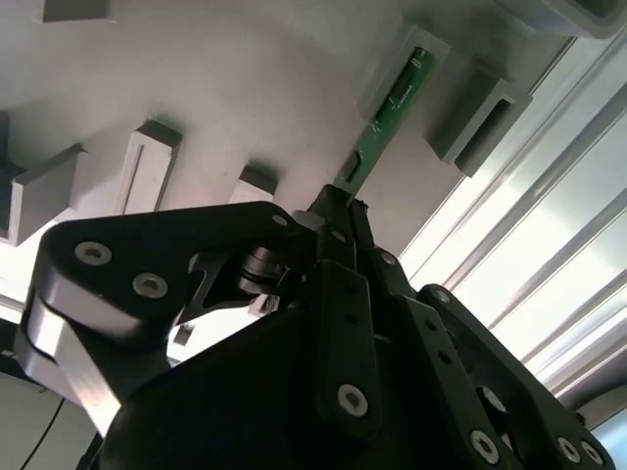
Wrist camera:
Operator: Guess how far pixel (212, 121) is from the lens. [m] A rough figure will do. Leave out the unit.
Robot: 0.17
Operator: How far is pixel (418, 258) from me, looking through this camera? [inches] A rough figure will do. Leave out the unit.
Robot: 8
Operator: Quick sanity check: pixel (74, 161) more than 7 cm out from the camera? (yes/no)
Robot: Yes.
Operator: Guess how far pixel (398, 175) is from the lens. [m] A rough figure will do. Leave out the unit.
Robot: 0.18
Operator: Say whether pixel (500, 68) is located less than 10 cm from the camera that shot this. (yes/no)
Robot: No.
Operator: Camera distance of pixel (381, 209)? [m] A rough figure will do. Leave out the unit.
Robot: 0.19
